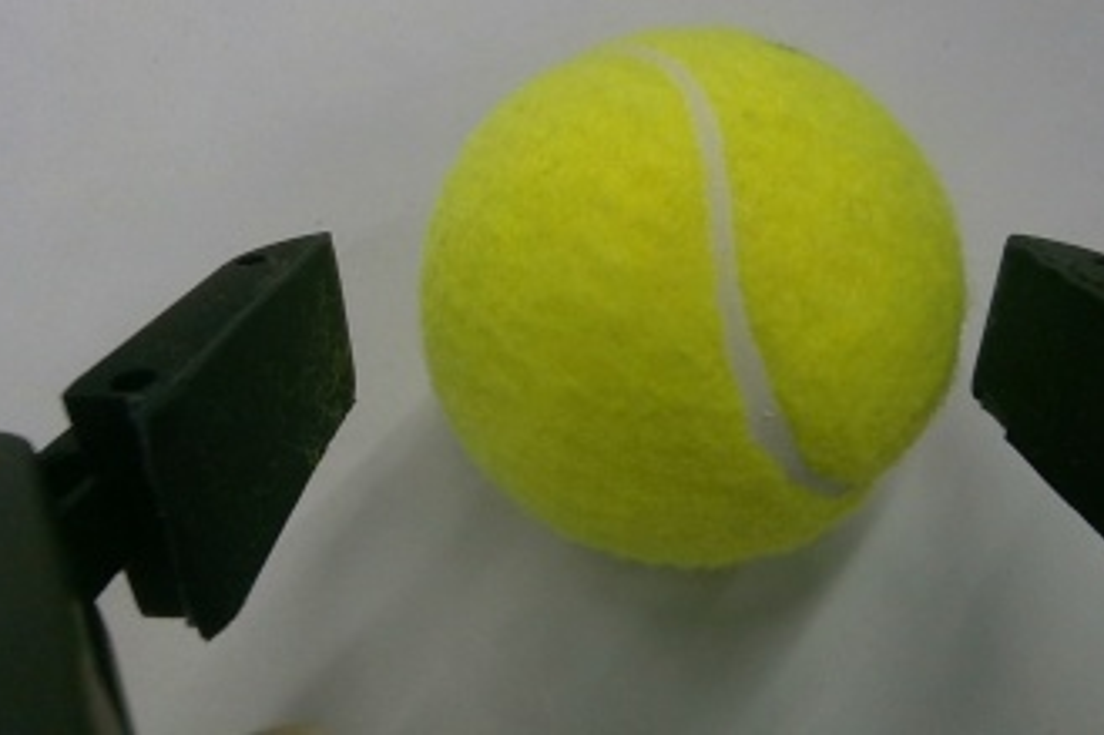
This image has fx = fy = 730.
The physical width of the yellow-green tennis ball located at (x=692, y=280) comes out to 0.058 metres.
